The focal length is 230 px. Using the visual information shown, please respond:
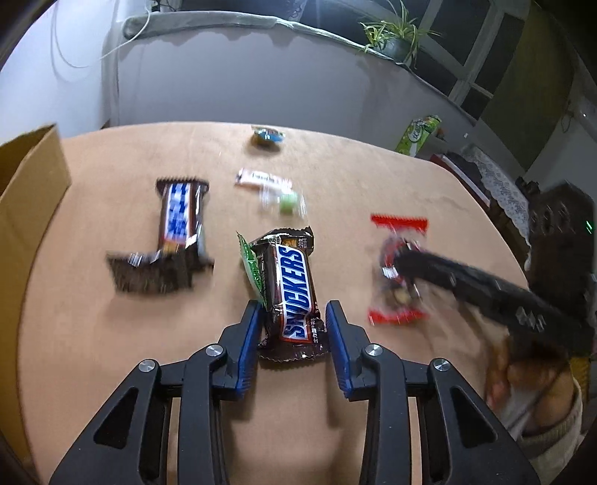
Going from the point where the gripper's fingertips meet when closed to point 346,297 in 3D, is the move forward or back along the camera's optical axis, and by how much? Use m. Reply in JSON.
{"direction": "forward", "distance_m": 0.020}

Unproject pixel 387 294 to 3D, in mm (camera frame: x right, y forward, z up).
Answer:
(71, 162, -35)

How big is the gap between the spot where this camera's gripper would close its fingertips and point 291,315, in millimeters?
22

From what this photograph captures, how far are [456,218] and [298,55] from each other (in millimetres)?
609

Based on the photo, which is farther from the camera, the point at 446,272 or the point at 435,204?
the point at 435,204

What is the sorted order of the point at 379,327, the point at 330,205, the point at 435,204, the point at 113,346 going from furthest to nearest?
the point at 435,204, the point at 330,205, the point at 379,327, the point at 113,346

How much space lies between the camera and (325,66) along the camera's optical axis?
1.791ft

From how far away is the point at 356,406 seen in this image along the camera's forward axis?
105 mm

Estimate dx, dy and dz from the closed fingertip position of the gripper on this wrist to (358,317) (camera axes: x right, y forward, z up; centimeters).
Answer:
(4.2, 1.2, -1.1)

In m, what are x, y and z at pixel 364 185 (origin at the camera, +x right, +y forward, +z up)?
(0.082, 0.252, 0.072)

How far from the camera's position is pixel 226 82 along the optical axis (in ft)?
1.690

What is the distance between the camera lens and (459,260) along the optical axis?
22.3 cm

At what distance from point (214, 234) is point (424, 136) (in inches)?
37.53

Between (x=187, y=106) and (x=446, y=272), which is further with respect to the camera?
(x=187, y=106)

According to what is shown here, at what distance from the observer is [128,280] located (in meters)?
0.104

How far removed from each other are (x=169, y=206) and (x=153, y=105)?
0.631 m

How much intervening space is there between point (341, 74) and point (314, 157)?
56.9 centimetres

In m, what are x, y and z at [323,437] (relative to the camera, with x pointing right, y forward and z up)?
(0.015, 0.090, -0.099)

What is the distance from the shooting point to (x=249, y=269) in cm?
12.1

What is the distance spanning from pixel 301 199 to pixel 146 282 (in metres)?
0.143

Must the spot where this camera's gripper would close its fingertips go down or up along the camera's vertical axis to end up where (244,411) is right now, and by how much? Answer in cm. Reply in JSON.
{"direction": "down", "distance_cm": 4.6}

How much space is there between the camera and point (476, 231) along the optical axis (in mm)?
293

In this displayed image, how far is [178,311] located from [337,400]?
3.99 inches

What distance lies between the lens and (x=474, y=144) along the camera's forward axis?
35.46 inches

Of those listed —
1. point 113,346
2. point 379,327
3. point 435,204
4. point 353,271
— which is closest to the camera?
point 113,346

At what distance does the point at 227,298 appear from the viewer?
0.127 metres

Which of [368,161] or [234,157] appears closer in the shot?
[234,157]
